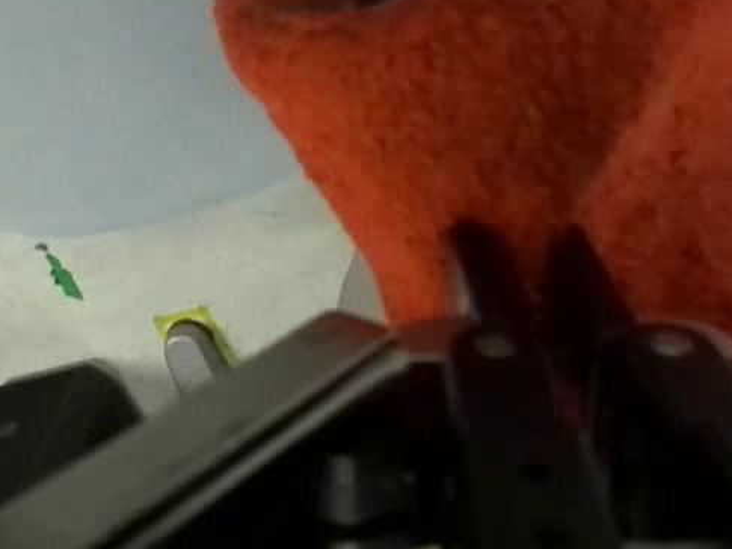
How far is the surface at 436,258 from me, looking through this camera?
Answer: Maybe 17.1 centimeters.
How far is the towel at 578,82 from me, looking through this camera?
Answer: Maybe 15.7 centimeters.
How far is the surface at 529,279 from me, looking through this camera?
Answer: Maybe 15.5 centimeters.
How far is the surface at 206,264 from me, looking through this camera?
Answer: Maybe 144.5 centimeters.
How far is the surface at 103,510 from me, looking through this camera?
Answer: Maybe 9.8 centimeters.
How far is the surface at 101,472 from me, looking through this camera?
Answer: Maybe 10.4 centimeters.
